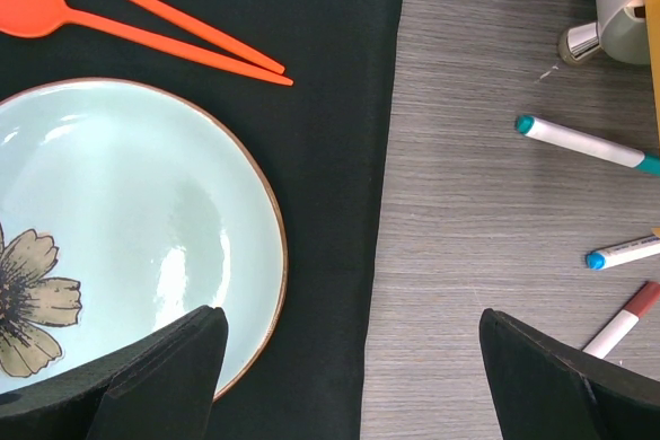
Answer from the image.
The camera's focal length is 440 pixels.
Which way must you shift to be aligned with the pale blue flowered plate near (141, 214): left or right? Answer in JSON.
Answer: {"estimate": "left"}
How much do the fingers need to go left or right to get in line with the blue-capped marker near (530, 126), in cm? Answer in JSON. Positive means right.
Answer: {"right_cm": 11.7}
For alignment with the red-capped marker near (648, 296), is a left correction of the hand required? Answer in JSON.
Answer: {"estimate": false}
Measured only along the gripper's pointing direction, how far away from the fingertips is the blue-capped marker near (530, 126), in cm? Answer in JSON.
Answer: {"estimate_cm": 17.5}
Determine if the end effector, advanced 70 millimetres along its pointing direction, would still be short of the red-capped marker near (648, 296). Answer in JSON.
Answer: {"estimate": true}
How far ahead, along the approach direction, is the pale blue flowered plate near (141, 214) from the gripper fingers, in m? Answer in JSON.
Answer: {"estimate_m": 0.108}
